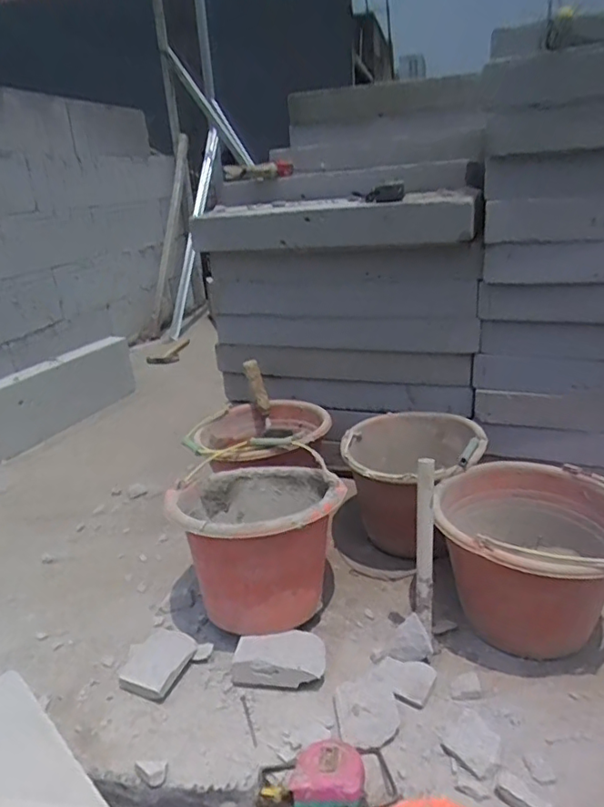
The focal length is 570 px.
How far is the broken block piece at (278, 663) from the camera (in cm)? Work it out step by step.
Edge pixels: (231, 661), (326, 661)
Actual size ≈ 14.0 cm
Apparent size = 326 - 231 = 95 px
Depth = focal length × actual size / apparent size = 570 × 14.0 / 95 = 84.0 cm
